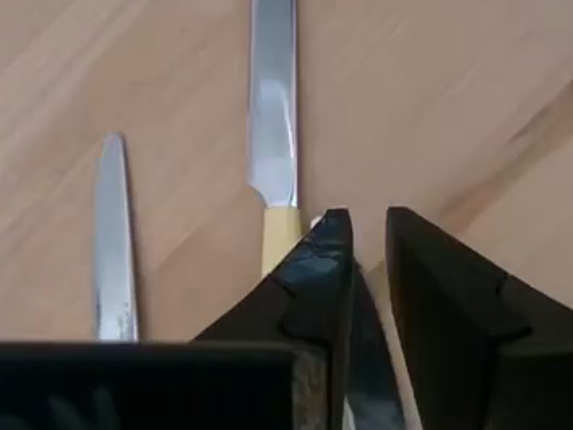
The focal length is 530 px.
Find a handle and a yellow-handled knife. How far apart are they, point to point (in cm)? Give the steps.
Handle: pixel (283, 229), depth ≈ 15.8 cm
Yellow-handled knife: pixel (271, 62), depth ≈ 16.8 cm
Difference across the image ≈ 5.2 cm
Depth difference = 16.8 - 15.8 = 1.0 cm
Total distance = √(difference across the image² + depth difference²) = √(5.2² + 1.0²) = 5.3 cm
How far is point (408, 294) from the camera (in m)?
0.087
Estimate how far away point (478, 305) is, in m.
0.064
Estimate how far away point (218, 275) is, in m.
0.164
